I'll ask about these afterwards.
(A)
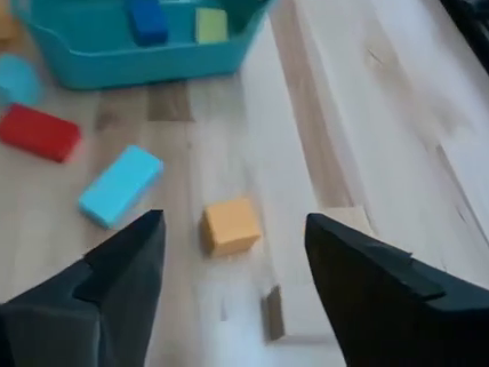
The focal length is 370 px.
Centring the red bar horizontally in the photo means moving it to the right.
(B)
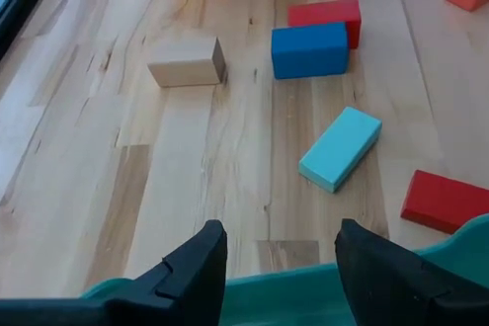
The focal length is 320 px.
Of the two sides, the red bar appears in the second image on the right.
